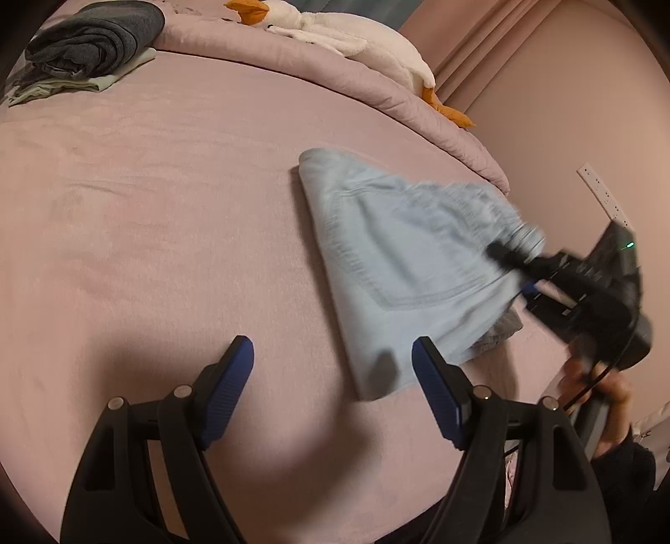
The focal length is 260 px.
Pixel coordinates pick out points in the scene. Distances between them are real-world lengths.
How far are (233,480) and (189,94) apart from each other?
35.4 centimetres

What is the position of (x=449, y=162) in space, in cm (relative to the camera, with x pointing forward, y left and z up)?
(54.6, -28.1, 27.0)

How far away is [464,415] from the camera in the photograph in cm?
6.2

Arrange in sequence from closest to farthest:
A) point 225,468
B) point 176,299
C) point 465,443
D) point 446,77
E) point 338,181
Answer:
point 465,443
point 225,468
point 176,299
point 338,181
point 446,77

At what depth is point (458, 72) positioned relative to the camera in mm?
1027

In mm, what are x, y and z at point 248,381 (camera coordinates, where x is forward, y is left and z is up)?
(110, 41, -52)

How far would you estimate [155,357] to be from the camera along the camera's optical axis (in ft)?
0.302

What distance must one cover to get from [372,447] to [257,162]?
0.741ft

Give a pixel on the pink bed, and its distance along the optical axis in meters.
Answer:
[167, 209], 0.133 meters

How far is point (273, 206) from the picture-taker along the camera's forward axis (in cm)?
18.1

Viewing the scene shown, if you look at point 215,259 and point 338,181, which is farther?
point 338,181

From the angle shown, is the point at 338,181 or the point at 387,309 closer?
the point at 387,309

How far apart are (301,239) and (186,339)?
104mm

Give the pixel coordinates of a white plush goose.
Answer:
[335,29]

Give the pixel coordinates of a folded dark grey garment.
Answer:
[92,42]

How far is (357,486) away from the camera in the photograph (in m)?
0.102

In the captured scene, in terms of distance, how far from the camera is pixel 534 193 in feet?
3.121

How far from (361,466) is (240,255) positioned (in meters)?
0.141

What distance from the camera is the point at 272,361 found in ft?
0.399

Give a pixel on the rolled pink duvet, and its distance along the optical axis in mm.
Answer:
(377, 92), 456 mm

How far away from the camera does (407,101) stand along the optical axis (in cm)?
49.4
